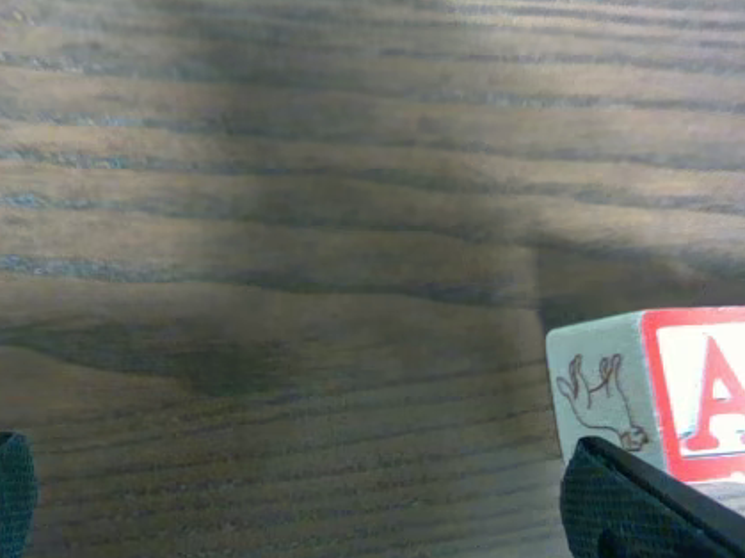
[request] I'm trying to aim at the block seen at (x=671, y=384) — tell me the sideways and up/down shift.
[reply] right by 2.7 in, up by 0.3 in
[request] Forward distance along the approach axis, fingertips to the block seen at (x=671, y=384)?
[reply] 0.4 in
